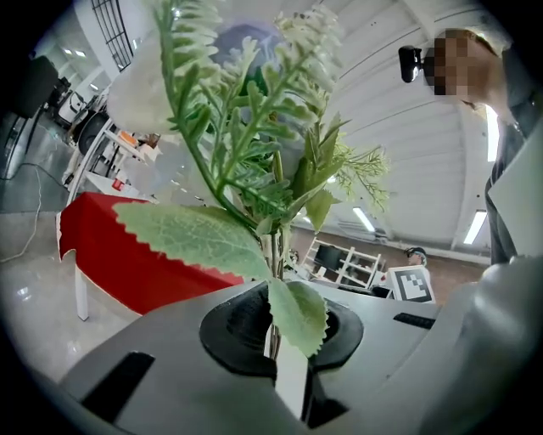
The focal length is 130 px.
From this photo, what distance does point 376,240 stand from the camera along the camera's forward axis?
3.70 meters

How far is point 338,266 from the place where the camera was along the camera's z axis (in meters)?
4.05

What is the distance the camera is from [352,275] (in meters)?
3.71

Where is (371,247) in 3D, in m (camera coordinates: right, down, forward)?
(3.348, 1.060, 3.757)

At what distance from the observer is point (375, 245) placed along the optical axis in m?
3.69

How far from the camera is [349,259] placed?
395.4cm

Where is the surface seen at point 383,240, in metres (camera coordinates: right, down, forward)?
(3.612, 0.786, 3.435)

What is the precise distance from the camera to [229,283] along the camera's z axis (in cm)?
46.9

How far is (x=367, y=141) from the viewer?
1534 mm

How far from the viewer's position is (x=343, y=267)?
155.39 inches

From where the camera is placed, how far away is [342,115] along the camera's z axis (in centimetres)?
141.7
